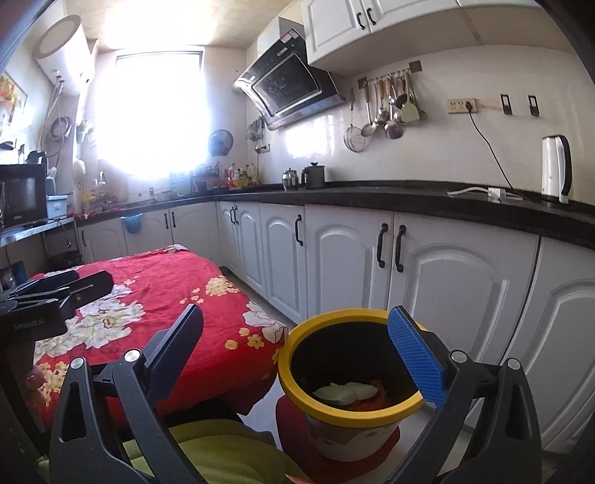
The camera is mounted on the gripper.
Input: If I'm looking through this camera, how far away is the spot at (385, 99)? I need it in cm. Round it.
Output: Approx. 99cm.
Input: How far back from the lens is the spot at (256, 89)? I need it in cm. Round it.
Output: Approx. 158cm.
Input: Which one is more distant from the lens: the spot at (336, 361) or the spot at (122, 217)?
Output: The spot at (122, 217).
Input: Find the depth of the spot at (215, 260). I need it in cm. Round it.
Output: Approx. 195cm.
